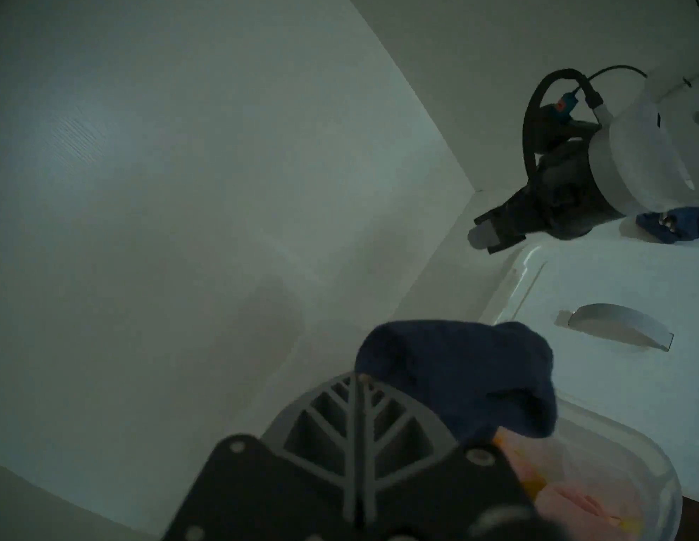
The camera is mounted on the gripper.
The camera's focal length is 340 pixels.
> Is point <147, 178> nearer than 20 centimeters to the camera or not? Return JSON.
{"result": false}
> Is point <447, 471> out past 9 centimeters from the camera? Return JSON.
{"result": false}
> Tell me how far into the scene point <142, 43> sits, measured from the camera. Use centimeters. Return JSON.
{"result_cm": 43.9}
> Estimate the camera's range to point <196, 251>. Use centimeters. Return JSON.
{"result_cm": 51.3}
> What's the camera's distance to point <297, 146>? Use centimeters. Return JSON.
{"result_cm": 58.1}
